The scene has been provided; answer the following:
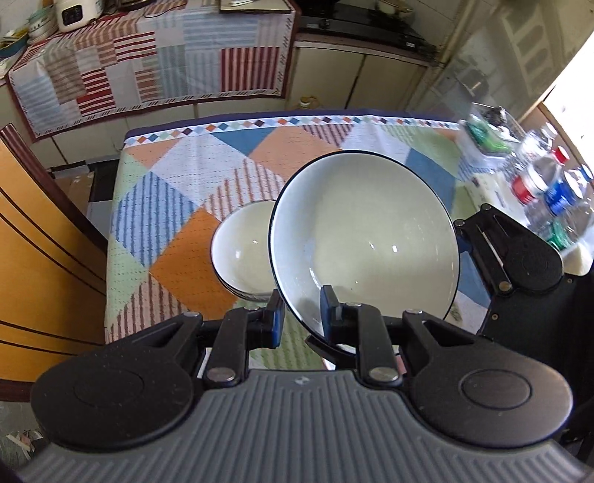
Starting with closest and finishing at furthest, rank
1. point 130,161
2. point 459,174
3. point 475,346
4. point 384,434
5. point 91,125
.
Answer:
point 384,434
point 475,346
point 130,161
point 459,174
point 91,125

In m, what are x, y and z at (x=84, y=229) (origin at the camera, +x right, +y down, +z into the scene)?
(-0.444, -0.001, 0.446)

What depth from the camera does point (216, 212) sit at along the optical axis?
39.4 cm

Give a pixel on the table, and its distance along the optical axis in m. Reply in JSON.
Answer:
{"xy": [156, 208], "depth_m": 0.379}

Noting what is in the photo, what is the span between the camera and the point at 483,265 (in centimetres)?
14.7

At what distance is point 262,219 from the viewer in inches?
13.47

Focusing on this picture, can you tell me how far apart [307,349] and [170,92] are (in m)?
1.189

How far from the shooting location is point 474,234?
0.535 feet

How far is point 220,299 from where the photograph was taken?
33.6cm

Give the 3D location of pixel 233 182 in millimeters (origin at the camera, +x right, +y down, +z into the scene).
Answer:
(-105, -74, 422)

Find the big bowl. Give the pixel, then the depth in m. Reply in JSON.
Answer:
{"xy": [366, 238], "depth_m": 0.176}

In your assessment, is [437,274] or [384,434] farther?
[437,274]

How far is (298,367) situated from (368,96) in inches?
55.25

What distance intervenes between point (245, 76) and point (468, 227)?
3.907 ft

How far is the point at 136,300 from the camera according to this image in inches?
12.28

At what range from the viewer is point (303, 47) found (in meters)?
1.011

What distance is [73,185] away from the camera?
1157 mm

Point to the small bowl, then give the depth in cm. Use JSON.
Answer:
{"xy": [241, 253], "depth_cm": 32.8}

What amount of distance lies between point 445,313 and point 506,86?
101.1 centimetres

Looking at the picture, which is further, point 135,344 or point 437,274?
point 437,274
